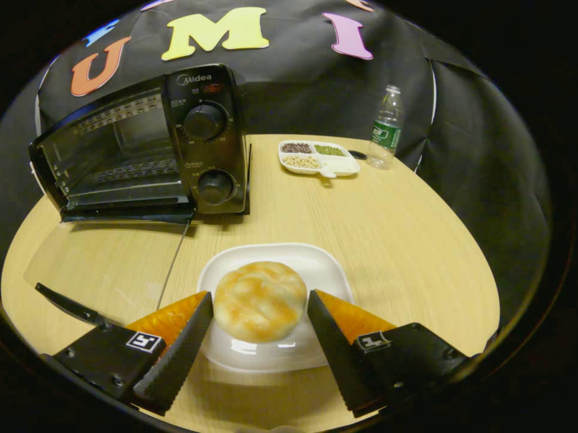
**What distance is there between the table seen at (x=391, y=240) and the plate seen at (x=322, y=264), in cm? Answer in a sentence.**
The straight-line distance between the table seen at (x=391, y=240) and the plate seen at (x=322, y=264) is 11.3 centimeters.

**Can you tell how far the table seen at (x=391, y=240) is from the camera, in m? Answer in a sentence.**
The distance from the camera to the table seen at (x=391, y=240) is 0.238 meters.

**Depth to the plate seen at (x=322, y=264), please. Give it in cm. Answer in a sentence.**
The plate seen at (x=322, y=264) lies at roughly 20.0 centimeters from the camera.

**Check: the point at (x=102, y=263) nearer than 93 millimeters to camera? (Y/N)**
N

